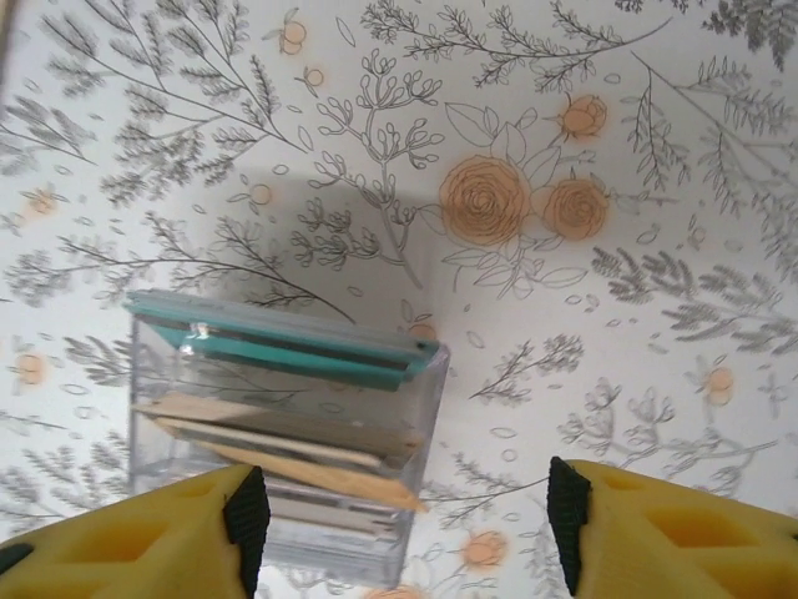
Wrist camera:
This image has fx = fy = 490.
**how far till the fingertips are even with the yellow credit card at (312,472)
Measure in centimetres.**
about 5.8cm

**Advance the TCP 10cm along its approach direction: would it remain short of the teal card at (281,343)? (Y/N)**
N

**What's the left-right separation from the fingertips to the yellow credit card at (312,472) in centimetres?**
3.2cm to the left

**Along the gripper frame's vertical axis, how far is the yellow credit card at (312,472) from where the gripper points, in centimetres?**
5.4cm down

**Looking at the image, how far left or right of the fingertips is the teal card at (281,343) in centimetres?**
3.7cm to the left

